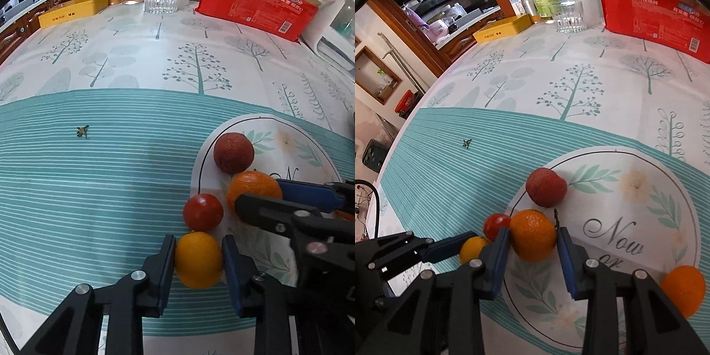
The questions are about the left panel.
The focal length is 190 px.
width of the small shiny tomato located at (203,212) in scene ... 2.8 cm
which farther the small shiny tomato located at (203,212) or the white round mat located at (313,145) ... the white round mat
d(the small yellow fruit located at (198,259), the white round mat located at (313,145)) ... 20.2 cm
